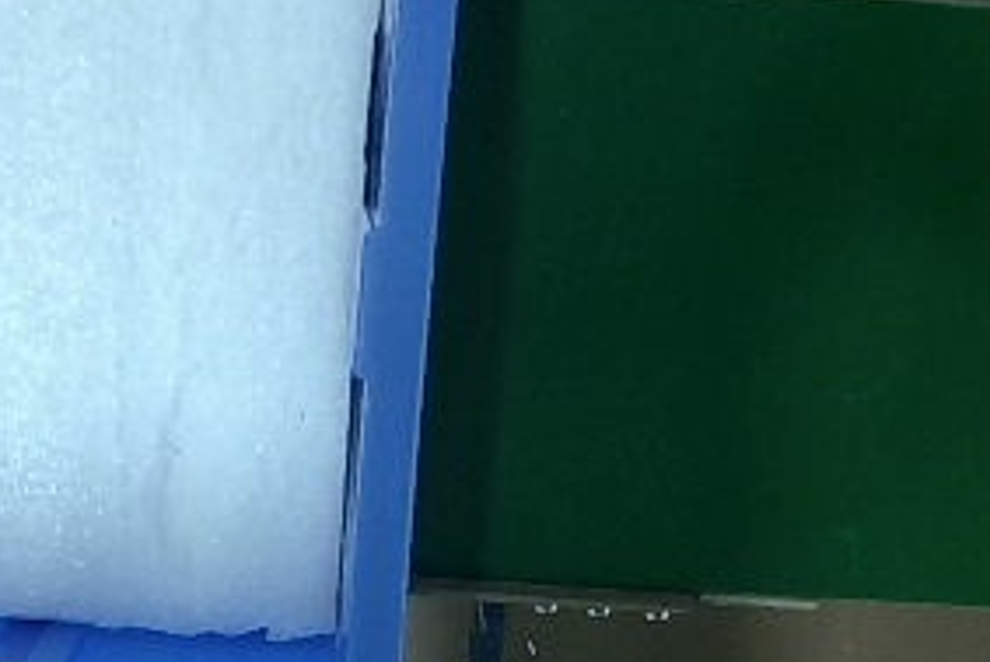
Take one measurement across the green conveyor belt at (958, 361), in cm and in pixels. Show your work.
Real span: about 14.4 cm
Edge pixels: (947, 599), (976, 8)
Span in pixels = sqrt((976 - 947)^2 + (599 - 8)^2) = 592 px
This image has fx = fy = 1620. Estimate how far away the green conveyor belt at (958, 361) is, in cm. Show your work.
Depth = focal length * real span / span in pixels = 1620 * 14.4 / 592 = 39.4 cm
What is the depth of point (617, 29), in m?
0.383
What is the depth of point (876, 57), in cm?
38.6
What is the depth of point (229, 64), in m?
0.421
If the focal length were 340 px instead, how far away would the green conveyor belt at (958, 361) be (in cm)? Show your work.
Depth = focal length * real span / span in pixels = 340 * 14.4 / 592 = 8.3 cm
